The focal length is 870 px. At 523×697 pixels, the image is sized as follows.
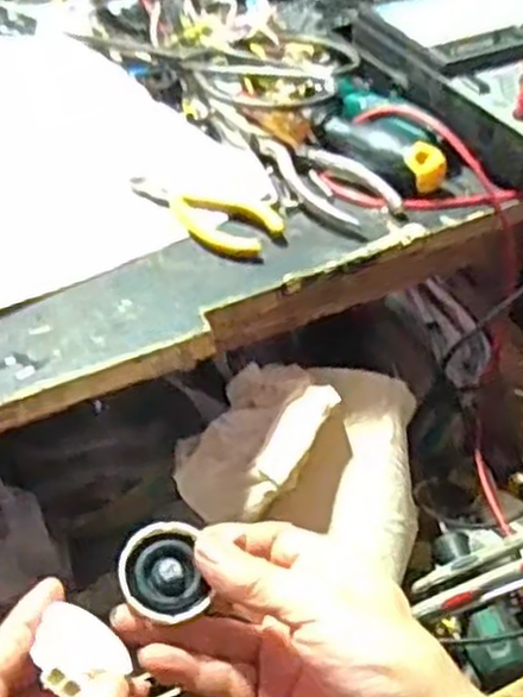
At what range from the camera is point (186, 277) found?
46.2 centimetres

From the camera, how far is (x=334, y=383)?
49.7cm

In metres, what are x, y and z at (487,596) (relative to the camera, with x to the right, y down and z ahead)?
(0.125, 0.137, 0.479)

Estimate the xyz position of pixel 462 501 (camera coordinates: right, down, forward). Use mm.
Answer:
(133, 101, 578)

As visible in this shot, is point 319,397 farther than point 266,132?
No

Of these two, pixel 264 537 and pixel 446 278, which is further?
pixel 446 278

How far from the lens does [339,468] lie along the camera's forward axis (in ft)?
1.61

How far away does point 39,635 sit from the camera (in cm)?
32.8

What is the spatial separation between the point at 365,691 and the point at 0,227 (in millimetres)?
331

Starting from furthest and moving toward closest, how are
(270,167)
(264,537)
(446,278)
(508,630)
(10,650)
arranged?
(446,278) → (270,167) → (508,630) → (264,537) → (10,650)

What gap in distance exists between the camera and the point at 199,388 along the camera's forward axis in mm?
535

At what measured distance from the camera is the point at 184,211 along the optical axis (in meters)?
0.50

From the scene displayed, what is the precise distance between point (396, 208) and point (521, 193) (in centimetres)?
7.4

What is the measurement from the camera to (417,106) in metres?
0.55

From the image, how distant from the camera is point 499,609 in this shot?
0.48 meters

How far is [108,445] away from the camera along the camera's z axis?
0.53m

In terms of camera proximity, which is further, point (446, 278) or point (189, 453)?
point (446, 278)

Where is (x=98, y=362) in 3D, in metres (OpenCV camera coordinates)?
(-0.078, 0.007, 0.414)

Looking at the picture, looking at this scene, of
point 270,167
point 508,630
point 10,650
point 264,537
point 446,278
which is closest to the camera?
point 10,650

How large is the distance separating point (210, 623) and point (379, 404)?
171mm

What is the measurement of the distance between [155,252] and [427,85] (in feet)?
0.64

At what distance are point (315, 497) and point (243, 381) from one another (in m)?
0.08

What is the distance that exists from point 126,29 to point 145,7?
25mm
